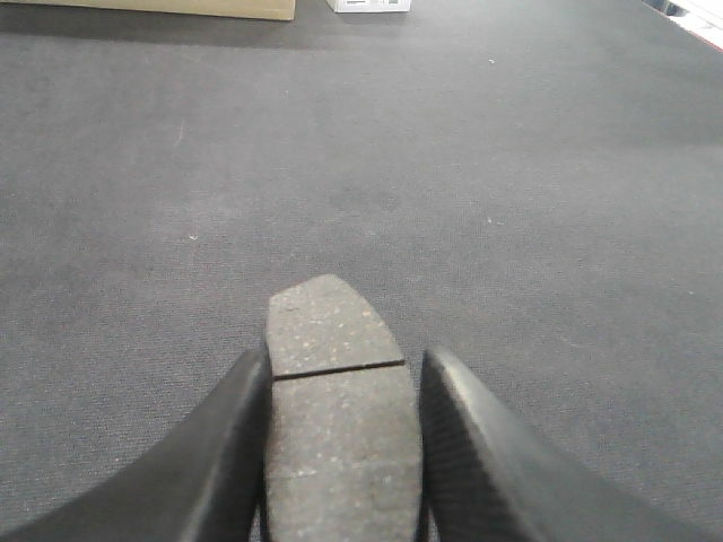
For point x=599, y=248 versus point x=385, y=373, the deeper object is point x=599, y=248.
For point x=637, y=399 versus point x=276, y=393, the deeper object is point x=637, y=399.
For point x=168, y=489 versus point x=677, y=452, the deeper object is point x=677, y=452.
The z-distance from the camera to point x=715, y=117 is 76.8 cm.
